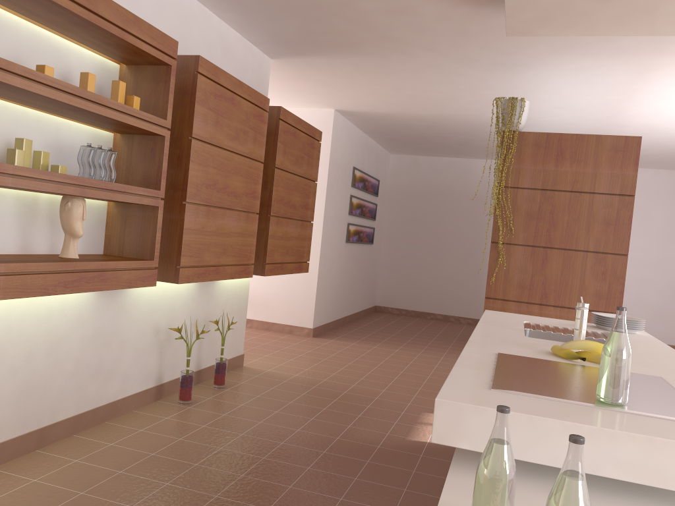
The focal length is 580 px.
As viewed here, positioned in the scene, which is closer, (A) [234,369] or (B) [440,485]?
(B) [440,485]

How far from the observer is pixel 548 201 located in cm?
407

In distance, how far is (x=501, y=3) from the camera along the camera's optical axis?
3215mm

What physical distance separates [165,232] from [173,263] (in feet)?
0.56

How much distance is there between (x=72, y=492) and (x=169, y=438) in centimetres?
71

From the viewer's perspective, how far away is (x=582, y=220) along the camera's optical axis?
401 cm

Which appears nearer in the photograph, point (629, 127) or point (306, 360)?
point (306, 360)

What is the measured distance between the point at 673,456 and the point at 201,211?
2.57 m

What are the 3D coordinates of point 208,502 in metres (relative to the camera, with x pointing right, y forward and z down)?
(-0.53, 2.39, 1.02)

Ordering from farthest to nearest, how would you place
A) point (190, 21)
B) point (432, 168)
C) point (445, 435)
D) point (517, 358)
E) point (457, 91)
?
point (432, 168) → point (457, 91) → point (190, 21) → point (517, 358) → point (445, 435)

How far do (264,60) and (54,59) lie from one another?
2.28 m

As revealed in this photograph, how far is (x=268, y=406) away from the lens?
148 inches

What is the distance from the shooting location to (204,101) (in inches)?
123

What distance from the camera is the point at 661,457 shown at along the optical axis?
3.83 feet

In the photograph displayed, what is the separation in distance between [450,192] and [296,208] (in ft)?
15.9

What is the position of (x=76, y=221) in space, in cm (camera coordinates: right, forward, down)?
(-110, 247, -14)

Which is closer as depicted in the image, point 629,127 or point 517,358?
point 517,358

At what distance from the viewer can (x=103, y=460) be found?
269 centimetres

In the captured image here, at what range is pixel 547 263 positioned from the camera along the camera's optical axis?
13.4 feet

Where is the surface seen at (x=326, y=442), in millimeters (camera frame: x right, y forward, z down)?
(-60, 3212, 1041)

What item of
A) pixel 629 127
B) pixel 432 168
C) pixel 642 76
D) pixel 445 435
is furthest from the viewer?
pixel 432 168

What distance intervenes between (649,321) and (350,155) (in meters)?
4.81

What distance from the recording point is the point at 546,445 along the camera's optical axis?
4.04 ft
